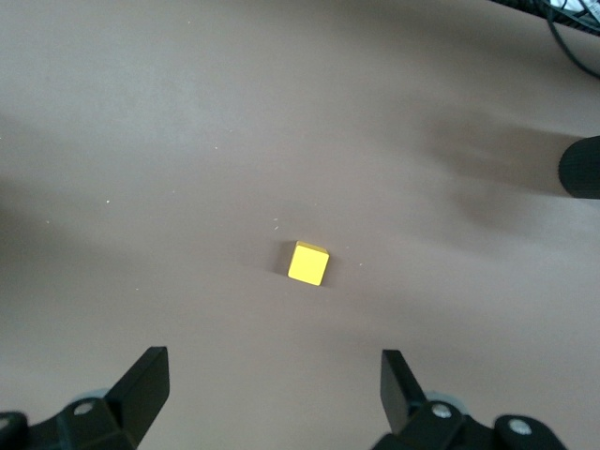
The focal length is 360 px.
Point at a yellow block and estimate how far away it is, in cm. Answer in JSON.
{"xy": [309, 260], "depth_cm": 53.3}
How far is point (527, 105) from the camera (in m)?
0.562
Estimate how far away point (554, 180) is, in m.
0.575
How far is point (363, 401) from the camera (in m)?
0.611
